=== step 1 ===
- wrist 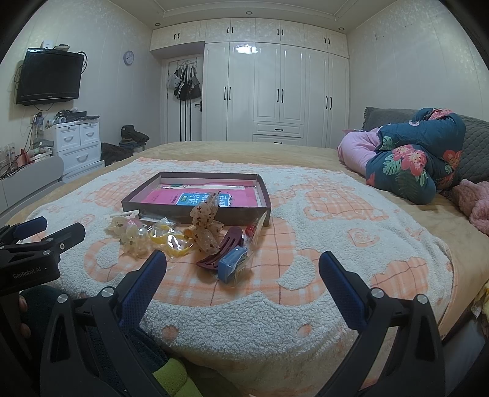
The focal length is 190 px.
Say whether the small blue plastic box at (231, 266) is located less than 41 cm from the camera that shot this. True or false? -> True.
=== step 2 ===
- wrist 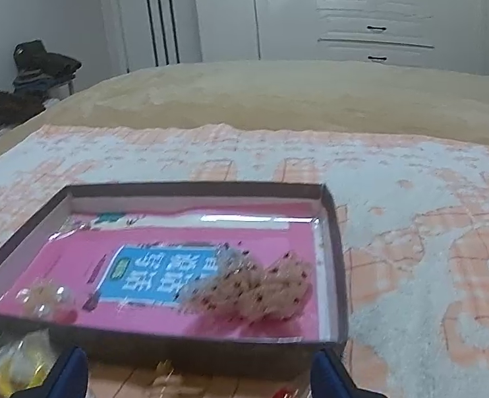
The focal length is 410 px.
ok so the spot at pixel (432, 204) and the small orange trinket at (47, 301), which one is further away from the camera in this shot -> spot at pixel (432, 204)
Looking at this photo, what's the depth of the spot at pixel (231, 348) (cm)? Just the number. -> 23.4
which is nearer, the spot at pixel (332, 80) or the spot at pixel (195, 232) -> spot at pixel (195, 232)
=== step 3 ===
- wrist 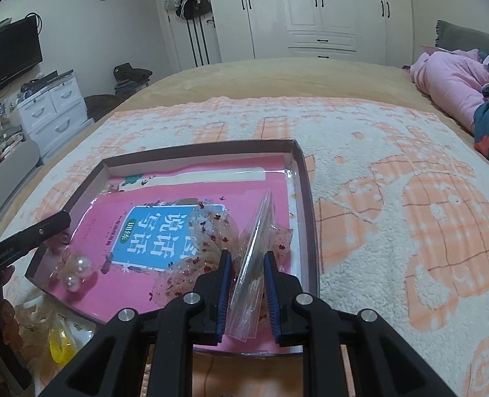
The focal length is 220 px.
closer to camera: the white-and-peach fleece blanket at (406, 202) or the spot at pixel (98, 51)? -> white-and-peach fleece blanket at (406, 202)
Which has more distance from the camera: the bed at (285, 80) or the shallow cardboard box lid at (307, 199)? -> bed
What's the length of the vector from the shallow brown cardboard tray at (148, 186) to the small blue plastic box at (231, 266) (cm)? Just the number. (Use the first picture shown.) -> 37.3
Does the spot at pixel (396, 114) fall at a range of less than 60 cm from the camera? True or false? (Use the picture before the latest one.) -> False.
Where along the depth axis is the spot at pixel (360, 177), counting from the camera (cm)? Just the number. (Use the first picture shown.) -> 76.4
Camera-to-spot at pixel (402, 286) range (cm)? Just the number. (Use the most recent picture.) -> 12.9
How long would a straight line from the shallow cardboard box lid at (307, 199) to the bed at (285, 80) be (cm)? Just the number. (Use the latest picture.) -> 63.2
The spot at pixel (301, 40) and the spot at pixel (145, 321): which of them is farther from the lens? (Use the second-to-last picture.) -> spot at pixel (301, 40)
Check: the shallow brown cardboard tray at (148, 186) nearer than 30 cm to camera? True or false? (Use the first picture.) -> False.
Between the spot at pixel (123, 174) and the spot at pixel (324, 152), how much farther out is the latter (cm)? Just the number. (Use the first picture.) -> 92.8
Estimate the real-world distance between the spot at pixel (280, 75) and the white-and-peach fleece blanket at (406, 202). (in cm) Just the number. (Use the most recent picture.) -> 74.4
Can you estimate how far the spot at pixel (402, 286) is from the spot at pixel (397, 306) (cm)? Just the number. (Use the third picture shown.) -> 1.9
